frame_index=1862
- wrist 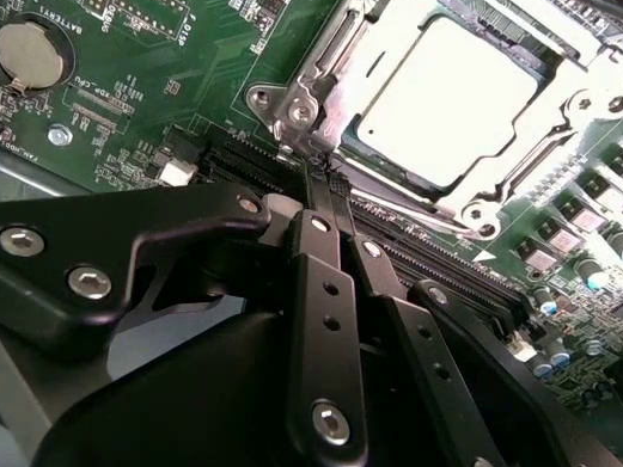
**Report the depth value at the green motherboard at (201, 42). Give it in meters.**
Around 0.137 metres

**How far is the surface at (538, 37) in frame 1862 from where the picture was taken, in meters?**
Around 0.130 metres

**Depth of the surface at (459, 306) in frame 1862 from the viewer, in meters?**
Around 0.120 metres

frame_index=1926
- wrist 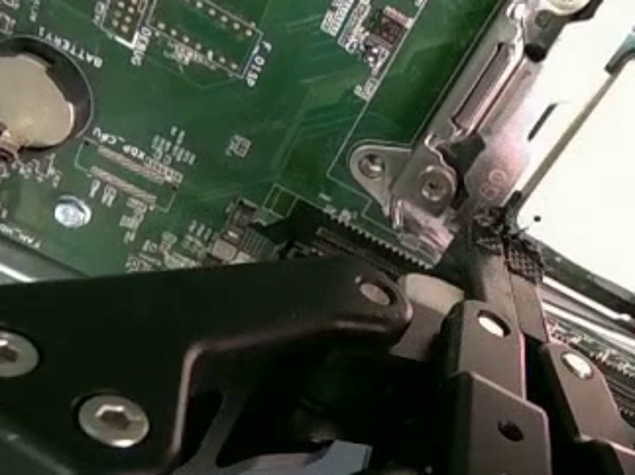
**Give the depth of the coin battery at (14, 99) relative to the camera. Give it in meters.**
Around 0.166 metres

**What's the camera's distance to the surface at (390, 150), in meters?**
Around 0.160 metres

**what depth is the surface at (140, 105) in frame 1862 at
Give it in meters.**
Around 0.148 metres

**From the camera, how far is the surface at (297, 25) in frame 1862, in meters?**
Around 0.135 metres

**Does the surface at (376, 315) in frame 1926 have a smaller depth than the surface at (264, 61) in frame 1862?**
Yep

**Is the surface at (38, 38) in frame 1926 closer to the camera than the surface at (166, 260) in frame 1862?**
Nope

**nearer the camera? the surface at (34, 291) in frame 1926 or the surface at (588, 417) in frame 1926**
The surface at (34, 291) in frame 1926

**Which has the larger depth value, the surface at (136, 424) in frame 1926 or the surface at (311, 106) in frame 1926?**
The surface at (311, 106) in frame 1926

